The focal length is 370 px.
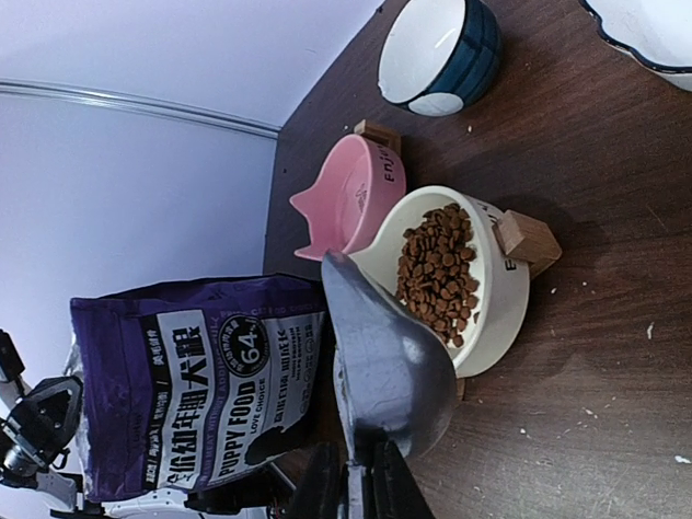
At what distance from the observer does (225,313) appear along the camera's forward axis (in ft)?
1.102

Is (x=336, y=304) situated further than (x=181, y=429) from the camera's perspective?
No

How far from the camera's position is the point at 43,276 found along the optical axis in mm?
601

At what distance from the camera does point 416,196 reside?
9.78 inches

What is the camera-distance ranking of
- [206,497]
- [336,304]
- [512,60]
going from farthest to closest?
[206,497] > [512,60] > [336,304]

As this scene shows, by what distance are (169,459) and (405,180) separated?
34.6 cm

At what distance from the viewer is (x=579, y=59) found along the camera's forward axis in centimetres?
18.6

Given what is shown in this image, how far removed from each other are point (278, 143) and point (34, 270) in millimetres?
625

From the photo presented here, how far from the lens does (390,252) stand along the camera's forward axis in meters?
0.289

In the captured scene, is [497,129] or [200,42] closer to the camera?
[497,129]

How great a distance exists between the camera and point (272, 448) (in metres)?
0.397

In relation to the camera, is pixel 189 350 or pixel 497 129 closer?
pixel 497 129

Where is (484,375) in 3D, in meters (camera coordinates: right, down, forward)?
(0.095, 0.080, 0.237)

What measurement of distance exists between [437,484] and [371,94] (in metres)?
0.436

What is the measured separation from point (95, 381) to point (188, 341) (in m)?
0.090

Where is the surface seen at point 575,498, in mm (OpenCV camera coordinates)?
(130, 137, 153)

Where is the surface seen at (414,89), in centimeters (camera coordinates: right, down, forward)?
(5.7, -14.3, 28.7)

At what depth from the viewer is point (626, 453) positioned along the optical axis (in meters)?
0.135

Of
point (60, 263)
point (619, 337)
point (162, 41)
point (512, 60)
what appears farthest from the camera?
point (60, 263)

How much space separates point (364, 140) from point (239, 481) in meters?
0.555

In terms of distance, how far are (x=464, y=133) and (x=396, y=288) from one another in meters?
0.141

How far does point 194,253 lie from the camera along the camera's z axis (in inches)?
30.38

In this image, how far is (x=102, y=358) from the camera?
241 mm
